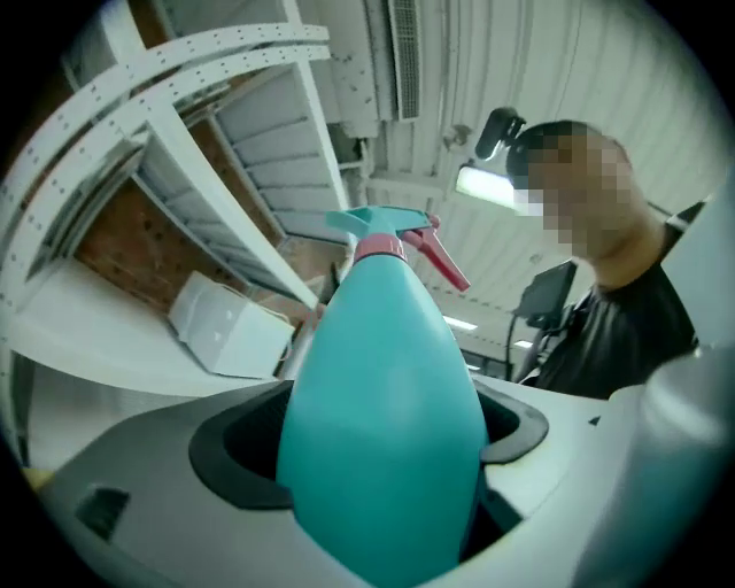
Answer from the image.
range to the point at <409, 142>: 118.1 centimeters
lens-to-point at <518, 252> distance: 164.9 centimeters
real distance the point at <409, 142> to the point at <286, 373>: 186.6 centimeters
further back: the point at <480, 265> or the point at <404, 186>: the point at <480, 265>
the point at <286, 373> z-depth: 75.3 centimeters
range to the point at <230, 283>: 92.6 centimeters
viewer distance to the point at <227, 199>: 28.8 centimeters
